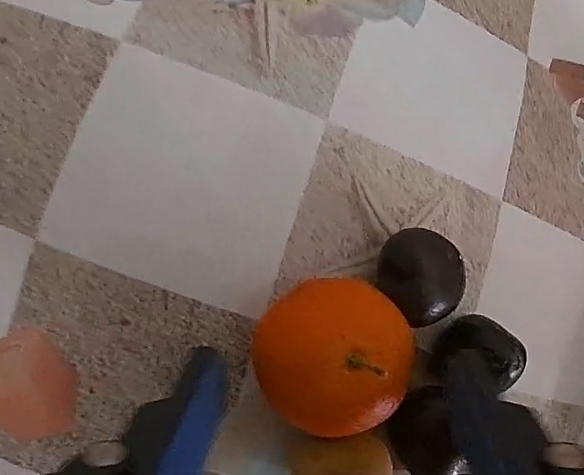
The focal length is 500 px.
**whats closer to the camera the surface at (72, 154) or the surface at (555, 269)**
the surface at (72, 154)

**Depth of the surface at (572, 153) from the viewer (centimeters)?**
17.0 centimeters

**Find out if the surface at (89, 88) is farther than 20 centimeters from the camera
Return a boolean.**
false

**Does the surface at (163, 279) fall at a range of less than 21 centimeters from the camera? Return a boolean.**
true

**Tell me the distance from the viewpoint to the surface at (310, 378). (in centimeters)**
10.7 centimeters

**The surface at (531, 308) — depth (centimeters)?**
15.8 centimeters

